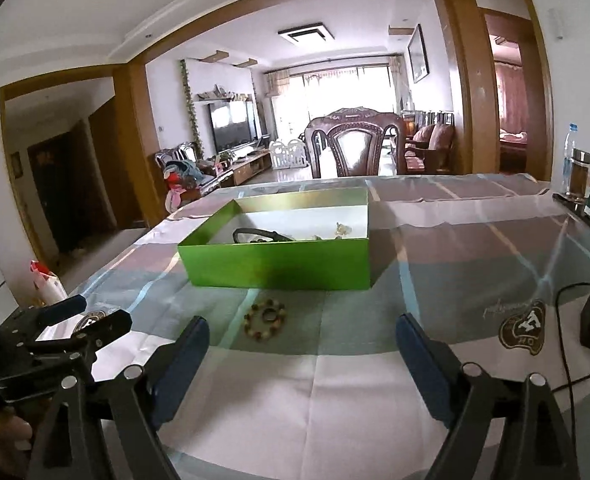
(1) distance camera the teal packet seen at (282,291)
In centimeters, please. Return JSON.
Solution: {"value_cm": null}
(2) Check whether pixel (207,128) lies at a greater depth than pixel (192,407). Return JSON.
Solution: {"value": true}
(3) Where in the image can you see a green box? Return JSON.
Solution: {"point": [277, 262]}
(4) If I'm looking through this camera, how far away is pixel (330,217)? In centimeters, please. Return JSON.
Solution: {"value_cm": 49.0}
